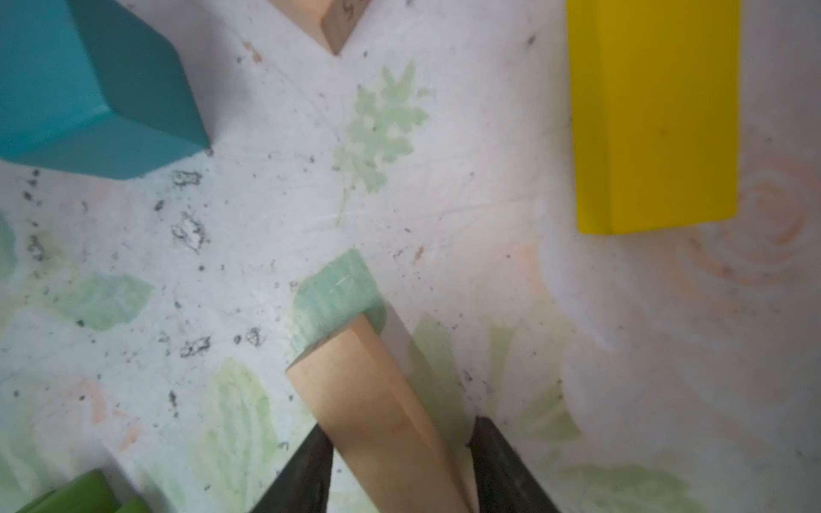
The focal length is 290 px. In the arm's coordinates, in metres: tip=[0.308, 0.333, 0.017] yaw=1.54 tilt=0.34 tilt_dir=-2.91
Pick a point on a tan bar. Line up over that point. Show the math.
Tan bar: at (378, 399)
Going straight down, the gripper lands at: (399, 436)
Error right in the image ≈ -0.005 m
Error up in the image ≈ 0.018 m
Image right, in the arm's axes = (cos(yaw), sin(yaw)) = (cos(1.54), sin(1.54)) = (0.031, 1.000)
Image up, in the arm's axes = (-sin(yaw), cos(yaw)) = (-1.000, 0.031)
Move = error right · image right + error up · image up = -0.005 · (0.031, 1.000) + 0.018 · (-1.000, 0.031) = (-0.018, -0.004) m
Target = tip + move = (0.308, 0.333) + (-0.018, -0.004) = (0.290, 0.329) m
Distance to move = √((-0.018)² + (-0.004)²) = 0.018 m
Lined up to begin with (within 0.02 m)? 0.018 < 0.02, so yes
